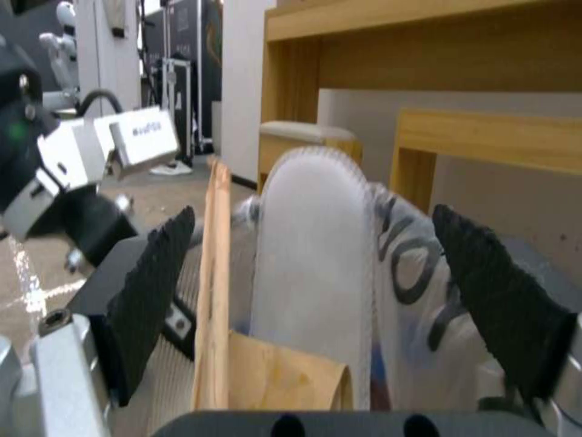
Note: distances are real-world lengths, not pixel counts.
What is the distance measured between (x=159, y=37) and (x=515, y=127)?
12.403 ft

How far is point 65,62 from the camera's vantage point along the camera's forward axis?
2.627 meters

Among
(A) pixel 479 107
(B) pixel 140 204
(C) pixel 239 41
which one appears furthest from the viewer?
(C) pixel 239 41

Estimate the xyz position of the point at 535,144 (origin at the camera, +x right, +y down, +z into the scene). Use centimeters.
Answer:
(54.2, -12.6, 65.6)

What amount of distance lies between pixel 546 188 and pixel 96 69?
2.554 m

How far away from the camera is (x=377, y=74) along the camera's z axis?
1297 millimetres

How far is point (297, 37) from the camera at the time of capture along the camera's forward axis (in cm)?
115.8

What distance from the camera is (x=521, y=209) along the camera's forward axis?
103.4 centimetres

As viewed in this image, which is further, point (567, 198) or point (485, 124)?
point (567, 198)

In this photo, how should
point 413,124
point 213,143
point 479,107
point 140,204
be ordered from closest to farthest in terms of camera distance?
point 413,124 < point 479,107 < point 140,204 < point 213,143

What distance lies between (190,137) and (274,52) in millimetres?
1549

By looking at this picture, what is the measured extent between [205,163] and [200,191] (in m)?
0.892

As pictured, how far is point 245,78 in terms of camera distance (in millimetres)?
2060

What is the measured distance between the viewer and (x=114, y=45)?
2.058m

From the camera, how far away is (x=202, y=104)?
2.864 metres

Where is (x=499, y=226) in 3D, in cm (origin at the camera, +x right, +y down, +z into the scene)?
(76.6, 2.0, 108.8)

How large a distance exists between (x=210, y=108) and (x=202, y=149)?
1.017 feet

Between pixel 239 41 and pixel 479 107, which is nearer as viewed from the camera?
pixel 479 107

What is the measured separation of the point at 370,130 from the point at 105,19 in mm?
1883

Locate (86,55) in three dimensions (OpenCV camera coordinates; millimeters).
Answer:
(-1499, -895, 2134)

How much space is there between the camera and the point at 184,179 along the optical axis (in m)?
2.222

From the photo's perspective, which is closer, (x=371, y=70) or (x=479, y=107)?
(x=479, y=107)

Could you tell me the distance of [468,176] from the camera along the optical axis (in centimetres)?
113.7
